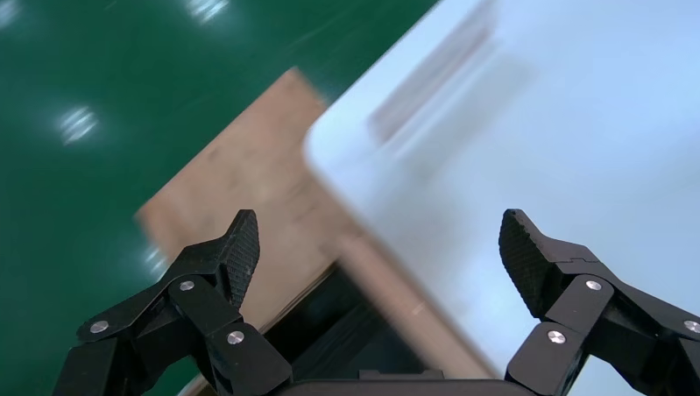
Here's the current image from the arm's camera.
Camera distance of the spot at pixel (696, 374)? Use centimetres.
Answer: Estimated at 8 centimetres.
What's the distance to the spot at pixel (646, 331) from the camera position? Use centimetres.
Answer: Somewhere near 9 centimetres.
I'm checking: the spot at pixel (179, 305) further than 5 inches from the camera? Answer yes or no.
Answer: No.
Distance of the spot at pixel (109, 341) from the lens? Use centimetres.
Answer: Maybe 9 centimetres.
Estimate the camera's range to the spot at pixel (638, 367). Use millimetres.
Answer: Somewhere near 97 millimetres.
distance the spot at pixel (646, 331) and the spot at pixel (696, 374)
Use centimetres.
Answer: I get 2 centimetres.
